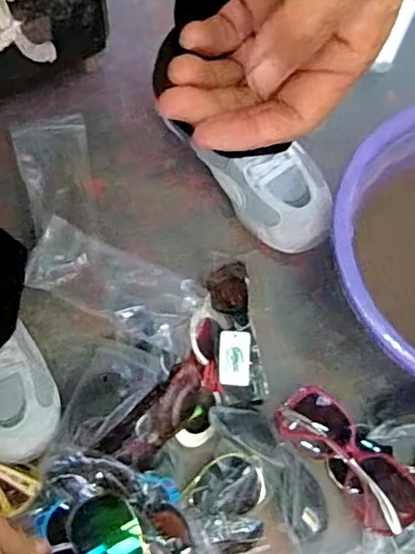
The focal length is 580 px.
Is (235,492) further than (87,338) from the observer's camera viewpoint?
No

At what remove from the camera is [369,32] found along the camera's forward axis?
0.697ft

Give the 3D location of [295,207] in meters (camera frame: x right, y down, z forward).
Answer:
(0.086, -0.067, 0.580)

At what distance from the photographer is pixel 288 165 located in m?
0.59

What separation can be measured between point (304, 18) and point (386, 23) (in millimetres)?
35

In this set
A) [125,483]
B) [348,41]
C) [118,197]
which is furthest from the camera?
[118,197]

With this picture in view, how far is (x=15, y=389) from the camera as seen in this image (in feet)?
1.63

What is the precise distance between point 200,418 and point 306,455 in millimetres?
102

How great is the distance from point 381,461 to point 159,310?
0.24 meters

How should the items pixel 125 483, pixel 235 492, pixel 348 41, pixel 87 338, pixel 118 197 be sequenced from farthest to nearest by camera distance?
pixel 118 197
pixel 87 338
pixel 235 492
pixel 125 483
pixel 348 41

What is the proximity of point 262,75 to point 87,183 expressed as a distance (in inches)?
17.16

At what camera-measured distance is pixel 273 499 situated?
1.703ft

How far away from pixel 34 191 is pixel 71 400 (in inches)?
8.91

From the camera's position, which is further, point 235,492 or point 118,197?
point 118,197

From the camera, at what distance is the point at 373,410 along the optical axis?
0.55 metres

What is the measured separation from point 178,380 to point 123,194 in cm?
22.4

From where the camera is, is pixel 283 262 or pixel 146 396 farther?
pixel 283 262

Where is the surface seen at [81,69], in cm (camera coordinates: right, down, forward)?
(-14.5, -23.7, 66.4)

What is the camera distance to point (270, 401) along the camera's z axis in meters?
0.55

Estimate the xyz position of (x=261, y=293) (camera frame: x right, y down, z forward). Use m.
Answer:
(0.055, 0.017, 0.601)

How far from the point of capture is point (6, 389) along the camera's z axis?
1.626 ft

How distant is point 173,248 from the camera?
1.978 feet

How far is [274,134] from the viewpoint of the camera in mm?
225
